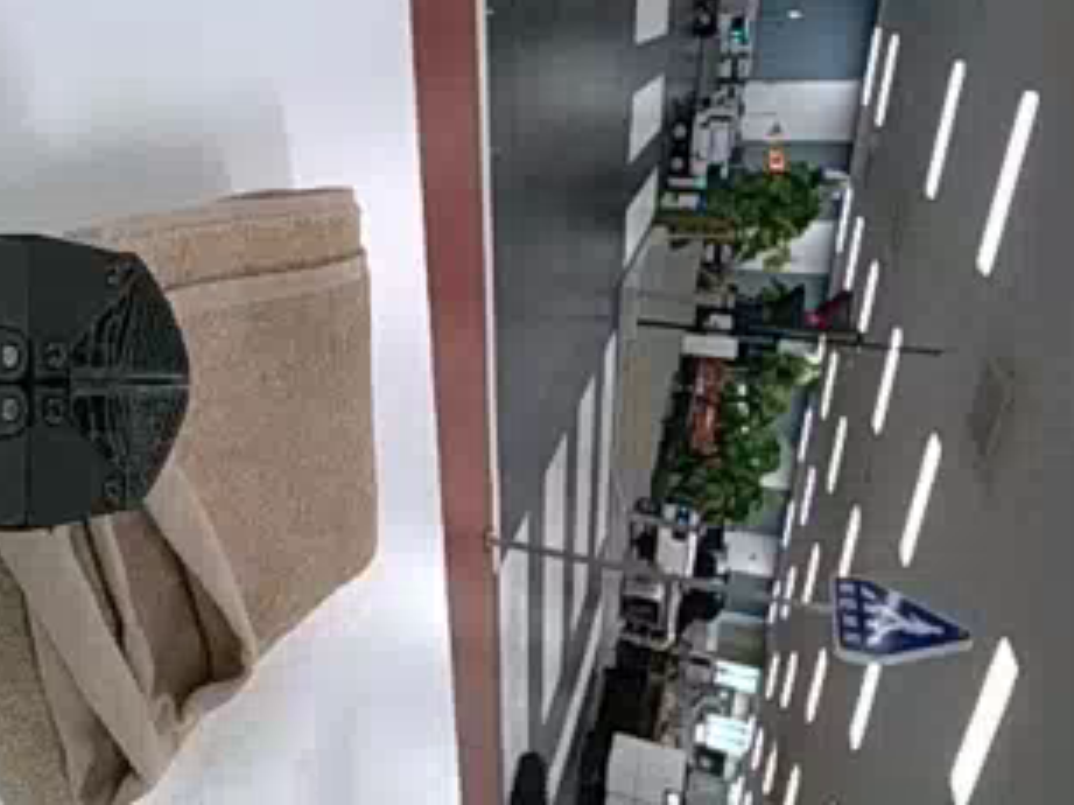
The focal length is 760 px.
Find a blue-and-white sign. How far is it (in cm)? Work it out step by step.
Pixel: (890, 631)
Endpoints: (834, 621), (949, 621)
Span in pixels = 949 - 834 = 115 px
True span ≈ 44.8 cm
Distance from the camera = focal length * true span / span in pixels = 760 * 44.8 / 115 = 296.1 cm
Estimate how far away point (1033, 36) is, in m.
5.351
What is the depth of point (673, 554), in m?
8.487
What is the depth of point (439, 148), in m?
2.775
